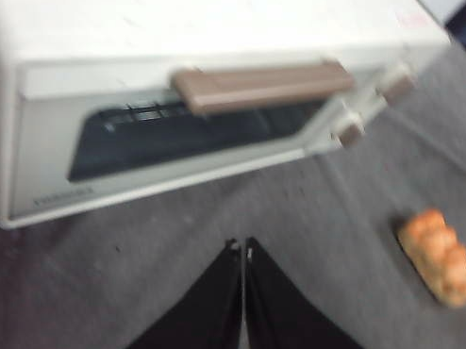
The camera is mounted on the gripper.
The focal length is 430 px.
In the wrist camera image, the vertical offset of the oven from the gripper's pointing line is 1.9 in up.
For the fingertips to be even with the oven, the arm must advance 5.1 in.
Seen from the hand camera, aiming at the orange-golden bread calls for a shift down.
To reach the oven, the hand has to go left.
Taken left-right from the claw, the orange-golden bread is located 8.4 in right.
